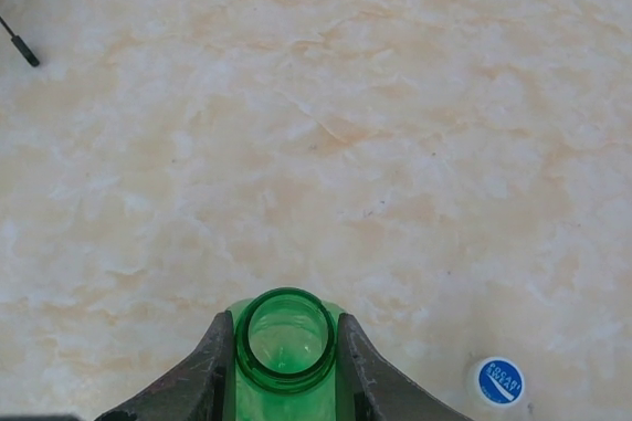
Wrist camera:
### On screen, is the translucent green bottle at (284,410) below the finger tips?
yes

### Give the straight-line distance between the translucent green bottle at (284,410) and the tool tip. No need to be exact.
3 centimetres

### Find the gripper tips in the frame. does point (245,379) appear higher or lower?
lower

